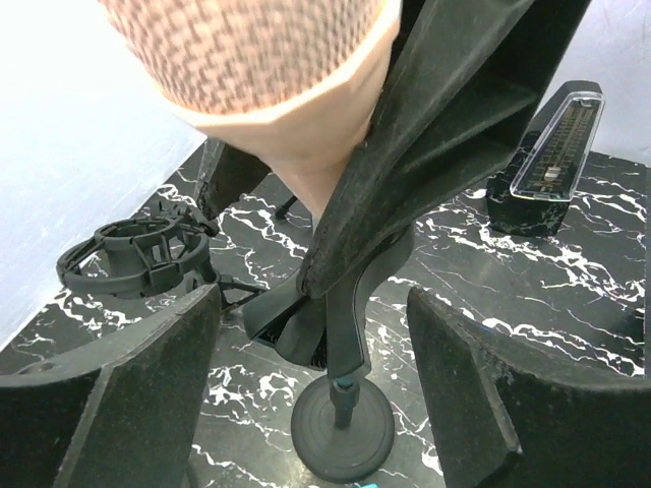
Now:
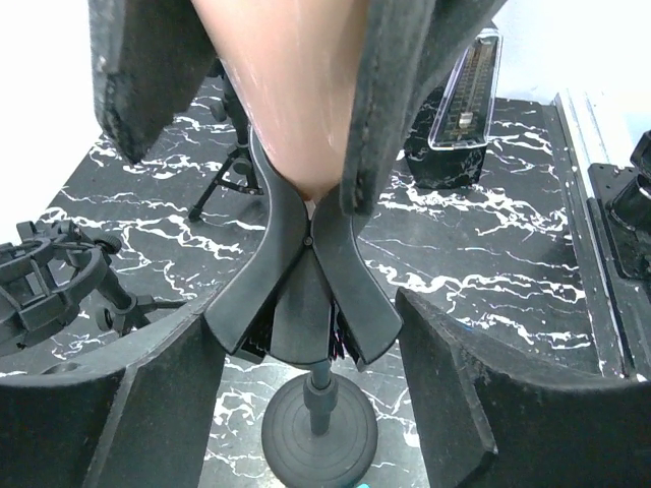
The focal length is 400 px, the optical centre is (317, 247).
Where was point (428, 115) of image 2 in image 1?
[519, 159]
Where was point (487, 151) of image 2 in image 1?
[572, 207]
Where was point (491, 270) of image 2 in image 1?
[547, 325]
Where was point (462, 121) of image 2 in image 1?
[548, 174]
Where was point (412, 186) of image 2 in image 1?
[486, 226]
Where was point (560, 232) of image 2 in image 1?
[633, 303]
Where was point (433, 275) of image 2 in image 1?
[487, 315]
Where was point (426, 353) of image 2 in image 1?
on the gripper
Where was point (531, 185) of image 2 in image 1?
[613, 249]
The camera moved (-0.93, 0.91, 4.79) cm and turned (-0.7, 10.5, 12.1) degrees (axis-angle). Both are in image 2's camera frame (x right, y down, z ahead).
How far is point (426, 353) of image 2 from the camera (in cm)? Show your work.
Same point in image 1: it moves with the camera, so can't triangulate
Estimated depth ≈ 10.9 cm
